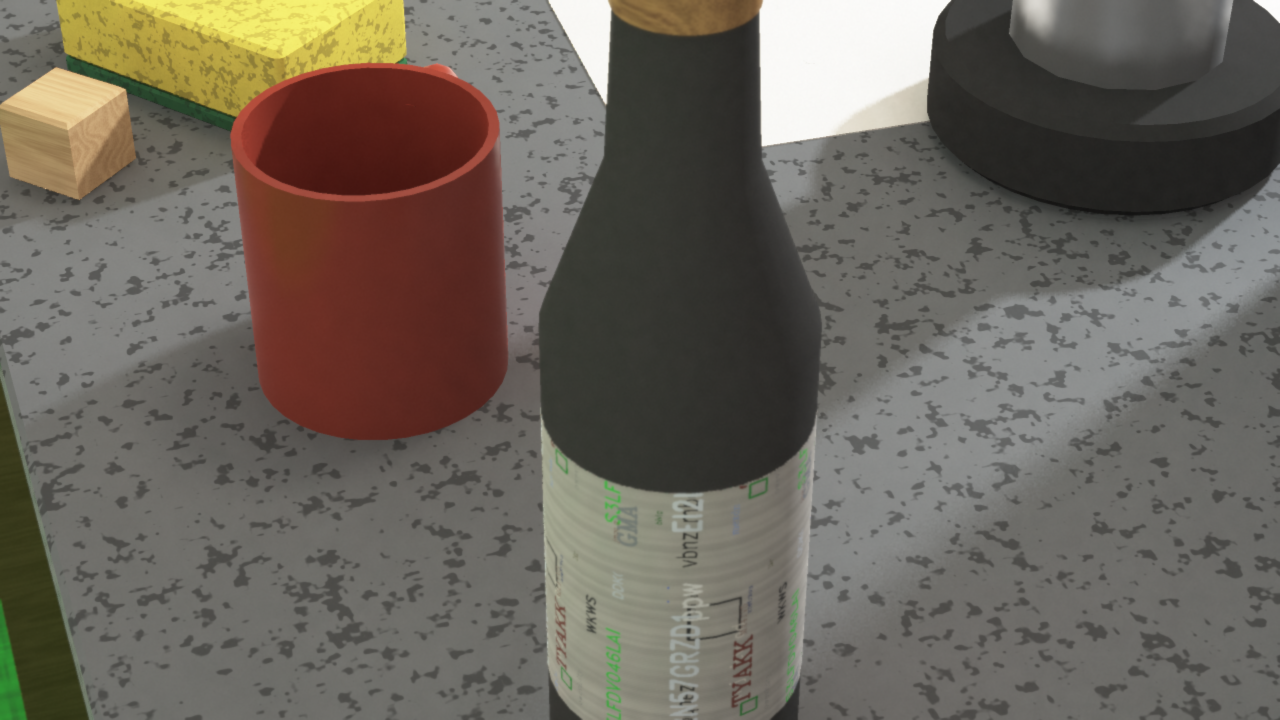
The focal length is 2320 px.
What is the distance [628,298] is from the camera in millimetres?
464

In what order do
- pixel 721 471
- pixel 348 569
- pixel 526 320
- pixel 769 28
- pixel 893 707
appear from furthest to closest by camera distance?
pixel 769 28 > pixel 526 320 > pixel 348 569 > pixel 893 707 > pixel 721 471

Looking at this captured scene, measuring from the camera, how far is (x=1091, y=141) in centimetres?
75.7

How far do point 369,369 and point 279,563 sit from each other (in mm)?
64

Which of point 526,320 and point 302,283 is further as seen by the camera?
point 526,320

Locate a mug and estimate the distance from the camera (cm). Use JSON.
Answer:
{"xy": [376, 268], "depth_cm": 64.3}

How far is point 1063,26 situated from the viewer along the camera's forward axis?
0.77 meters

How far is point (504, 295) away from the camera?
0.69 meters

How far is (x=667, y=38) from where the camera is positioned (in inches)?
17.17

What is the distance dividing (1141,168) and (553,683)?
0.32 metres

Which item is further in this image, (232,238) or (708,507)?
(232,238)

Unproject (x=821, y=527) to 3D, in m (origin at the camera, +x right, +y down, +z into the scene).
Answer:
(0.051, 0.047, 0.649)

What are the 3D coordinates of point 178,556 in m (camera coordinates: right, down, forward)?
(-0.127, 0.054, 0.638)

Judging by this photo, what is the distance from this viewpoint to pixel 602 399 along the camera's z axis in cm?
47.3

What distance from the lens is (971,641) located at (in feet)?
2.01

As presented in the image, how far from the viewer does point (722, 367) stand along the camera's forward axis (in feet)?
1.53

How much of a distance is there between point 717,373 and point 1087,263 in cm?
31.7

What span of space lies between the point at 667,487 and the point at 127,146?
0.38m
